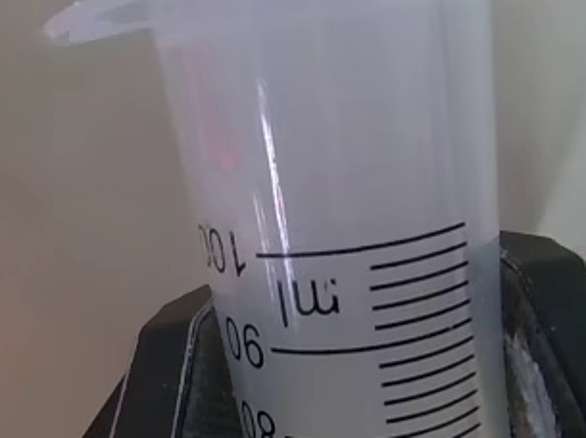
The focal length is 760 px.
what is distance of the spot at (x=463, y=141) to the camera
7.5 cm
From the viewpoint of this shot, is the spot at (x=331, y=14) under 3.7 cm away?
nope
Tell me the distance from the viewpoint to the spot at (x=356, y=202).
7.3 cm
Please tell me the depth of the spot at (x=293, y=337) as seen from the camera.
7.6 cm
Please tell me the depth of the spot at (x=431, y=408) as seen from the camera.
7.8 cm
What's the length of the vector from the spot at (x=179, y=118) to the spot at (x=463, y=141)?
2.9 cm
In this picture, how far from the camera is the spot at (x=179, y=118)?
8.0 cm
